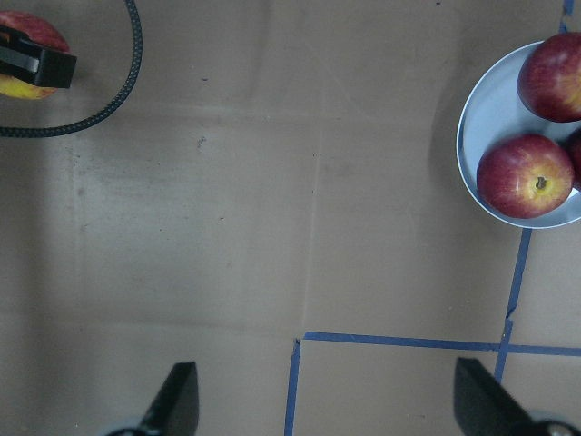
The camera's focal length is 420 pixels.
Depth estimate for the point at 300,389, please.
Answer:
Somewhere near 49.0 centimeters.
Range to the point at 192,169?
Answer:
Approximately 43.6 centimeters.
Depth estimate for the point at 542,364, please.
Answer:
Its depth is about 48.8 centimeters.
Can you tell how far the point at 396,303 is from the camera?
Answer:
Around 47.0 centimeters.
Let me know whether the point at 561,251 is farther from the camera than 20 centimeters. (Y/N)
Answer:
Y.
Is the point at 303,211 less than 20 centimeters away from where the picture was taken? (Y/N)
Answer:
N.
